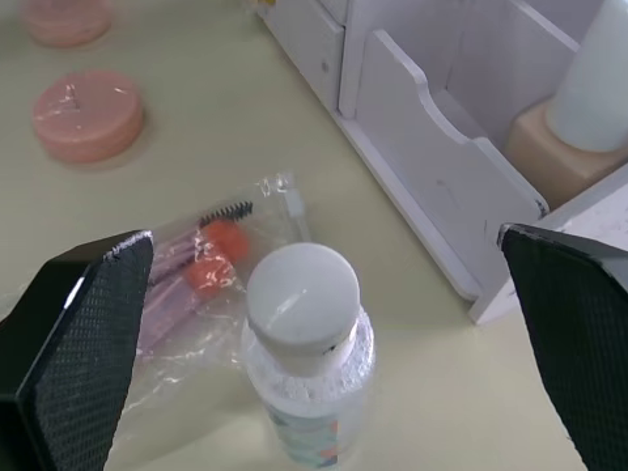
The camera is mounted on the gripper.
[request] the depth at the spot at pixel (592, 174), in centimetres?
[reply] 15.9 cm or so.
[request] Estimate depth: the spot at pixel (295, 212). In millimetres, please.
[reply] It's roughly 238 mm from the lens.
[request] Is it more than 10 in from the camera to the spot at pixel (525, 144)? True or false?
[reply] False
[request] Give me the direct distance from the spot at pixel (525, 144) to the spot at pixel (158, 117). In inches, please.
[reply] Roughly 7.2 in in a straight line.
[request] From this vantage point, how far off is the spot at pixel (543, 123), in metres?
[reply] 0.168 m from the camera.
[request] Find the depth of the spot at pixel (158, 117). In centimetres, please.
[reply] 26.8 cm from the camera.
